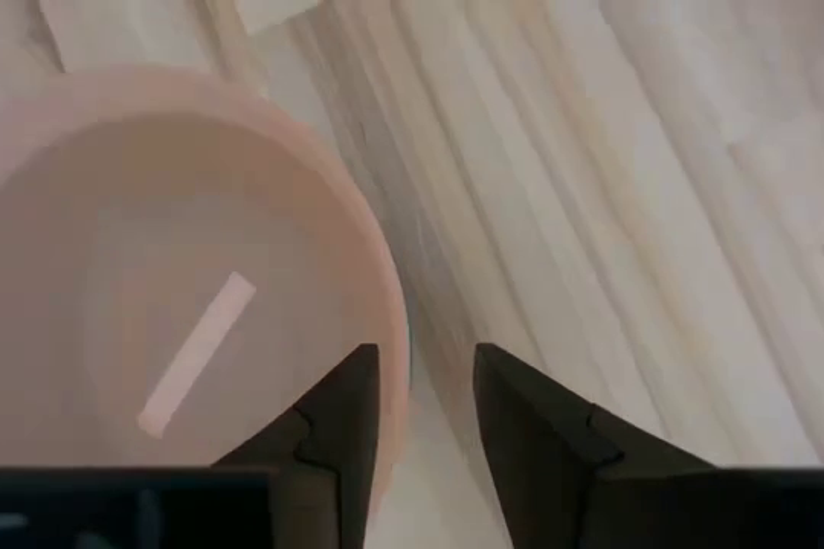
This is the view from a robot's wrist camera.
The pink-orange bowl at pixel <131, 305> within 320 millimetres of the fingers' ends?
yes

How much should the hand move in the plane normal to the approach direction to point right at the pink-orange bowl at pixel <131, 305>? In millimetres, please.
left by 125 millimetres, down by 33 millimetres

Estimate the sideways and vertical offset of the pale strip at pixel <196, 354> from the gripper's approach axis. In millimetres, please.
left by 98 millimetres, down by 55 millimetres

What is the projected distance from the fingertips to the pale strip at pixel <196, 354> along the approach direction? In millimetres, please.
100 millimetres

